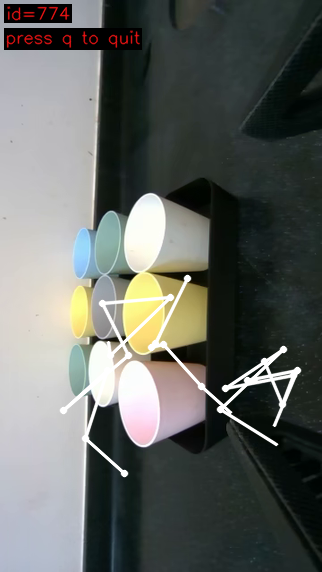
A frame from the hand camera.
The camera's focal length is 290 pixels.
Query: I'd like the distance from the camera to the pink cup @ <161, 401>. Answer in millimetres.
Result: 240
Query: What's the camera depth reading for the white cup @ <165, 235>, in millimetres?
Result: 245
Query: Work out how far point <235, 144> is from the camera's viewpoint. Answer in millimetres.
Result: 302
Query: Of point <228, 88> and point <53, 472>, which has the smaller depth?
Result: point <228, 88>
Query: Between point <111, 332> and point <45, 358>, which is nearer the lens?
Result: point <111, 332>
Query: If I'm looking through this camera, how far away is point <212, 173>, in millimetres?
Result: 329
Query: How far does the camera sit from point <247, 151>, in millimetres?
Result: 288
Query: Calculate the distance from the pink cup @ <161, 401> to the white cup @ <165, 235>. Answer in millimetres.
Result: 140
